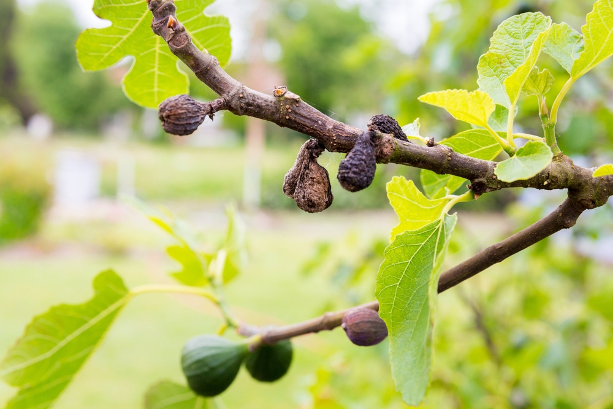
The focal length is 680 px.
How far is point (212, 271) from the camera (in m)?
0.51
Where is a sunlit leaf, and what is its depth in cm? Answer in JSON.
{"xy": [511, 56], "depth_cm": 33.4}
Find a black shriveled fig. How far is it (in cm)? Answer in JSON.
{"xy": [309, 179], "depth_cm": 29.1}
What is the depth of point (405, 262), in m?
0.33
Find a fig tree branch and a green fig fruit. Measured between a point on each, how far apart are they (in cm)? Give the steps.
Fig tree branch: pixel (447, 277), depth ≈ 34.1 cm
Green fig fruit: pixel (211, 363), depth ≈ 42.2 cm
Offset across the image ≈ 14.4 cm
Depth offset = 42.2 - 34.1 = 8.1 cm
Distance = √(offset across the image² + depth offset²) = √(14.4² + 8.1²) = 16.5 cm
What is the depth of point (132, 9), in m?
0.35
